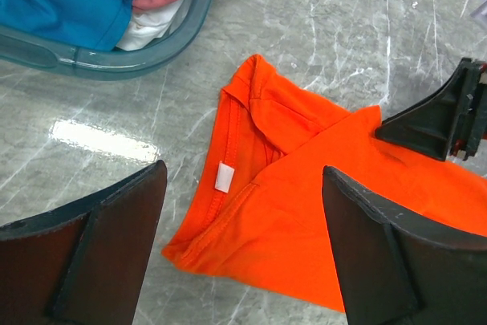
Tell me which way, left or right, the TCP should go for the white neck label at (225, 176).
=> Left
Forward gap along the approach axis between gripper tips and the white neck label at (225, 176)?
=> Approx. 8.8 centimetres
